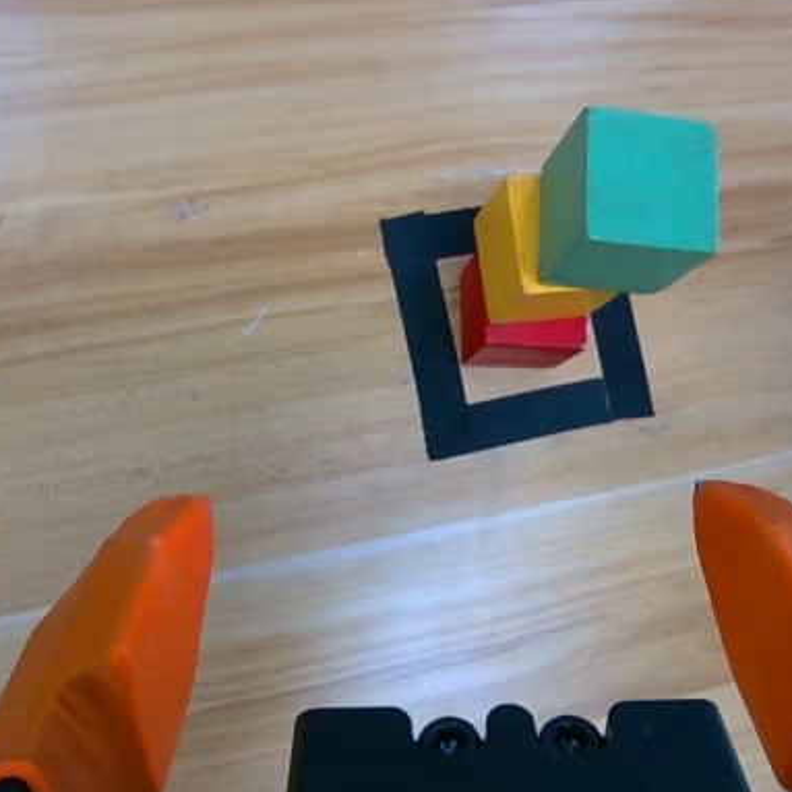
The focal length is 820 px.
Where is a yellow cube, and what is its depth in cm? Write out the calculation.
Location: (520, 296)
Edge pixels: (486, 205), (560, 317)
Span in pixels = sqrt((560 - 486)**2 + (317 - 205)**2) = 134 px
Real span ~ 4.7 cm
Depth = focal length * real span / span in pixels = 820 * 4.7 / 134 = 28.8 cm
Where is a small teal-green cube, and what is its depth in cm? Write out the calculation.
Location: (629, 178)
Edge pixels: (540, 200), (718, 200)
Span in pixels = 718 - 540 = 178 px
Real span ~ 5.3 cm
Depth = focal length * real span / span in pixels = 820 * 5.3 / 178 = 24.4 cm
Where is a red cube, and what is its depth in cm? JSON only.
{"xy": [515, 344], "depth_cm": 30.5}
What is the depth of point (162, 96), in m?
0.330
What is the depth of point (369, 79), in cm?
34.4
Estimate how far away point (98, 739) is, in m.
0.094
